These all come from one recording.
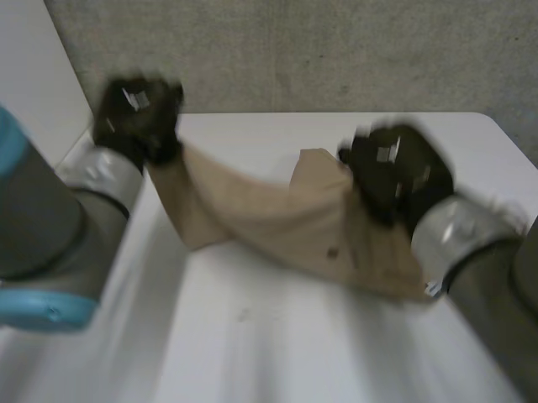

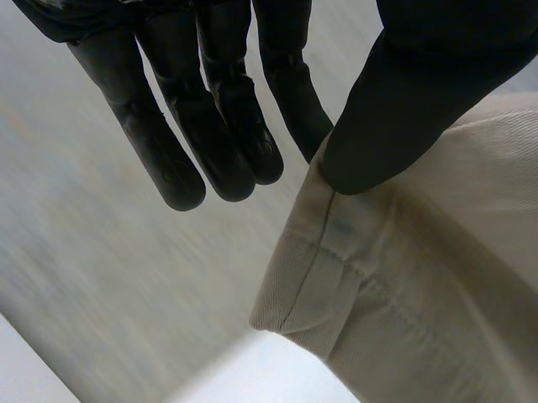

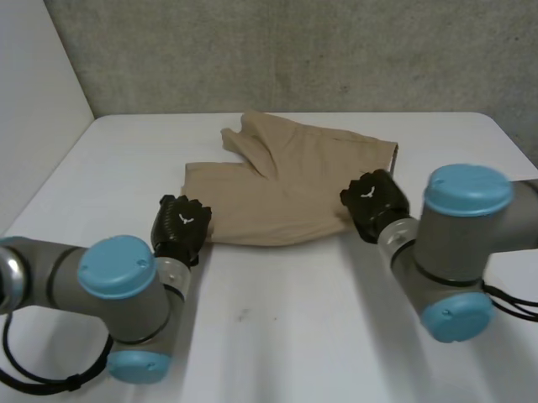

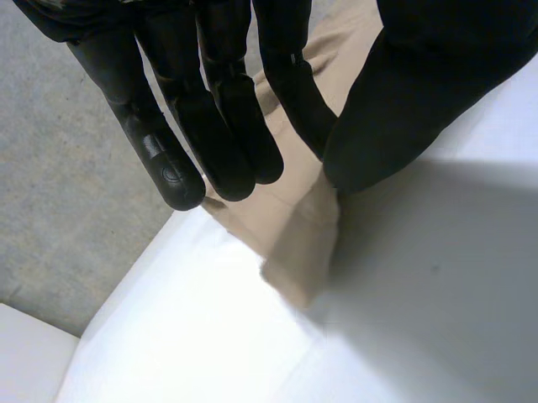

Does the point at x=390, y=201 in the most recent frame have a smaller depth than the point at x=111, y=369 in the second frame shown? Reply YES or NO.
YES.
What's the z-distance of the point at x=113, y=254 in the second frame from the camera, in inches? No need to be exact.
25 in.
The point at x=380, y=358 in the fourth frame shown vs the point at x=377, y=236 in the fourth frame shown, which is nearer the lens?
The point at x=380, y=358 in the fourth frame shown.
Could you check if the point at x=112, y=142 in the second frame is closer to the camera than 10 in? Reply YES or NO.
NO.
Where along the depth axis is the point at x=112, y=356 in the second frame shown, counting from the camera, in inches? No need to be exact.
25 in.
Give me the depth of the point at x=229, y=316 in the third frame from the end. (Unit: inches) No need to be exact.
26 in.
